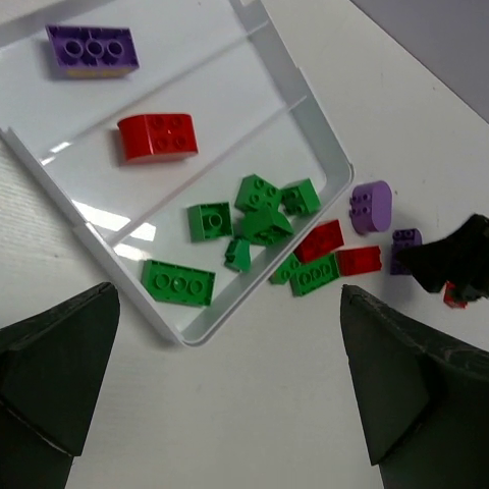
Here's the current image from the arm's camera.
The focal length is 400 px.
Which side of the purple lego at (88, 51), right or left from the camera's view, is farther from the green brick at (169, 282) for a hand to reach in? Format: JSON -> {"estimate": "left"}
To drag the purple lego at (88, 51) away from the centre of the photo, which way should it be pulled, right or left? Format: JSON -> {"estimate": "left"}
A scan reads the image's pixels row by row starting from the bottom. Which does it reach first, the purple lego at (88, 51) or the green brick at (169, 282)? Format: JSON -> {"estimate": "the green brick"}
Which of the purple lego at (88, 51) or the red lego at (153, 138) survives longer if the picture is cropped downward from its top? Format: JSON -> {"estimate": "the red lego"}
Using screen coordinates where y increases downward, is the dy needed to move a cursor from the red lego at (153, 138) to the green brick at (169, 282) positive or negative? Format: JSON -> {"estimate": "positive"}
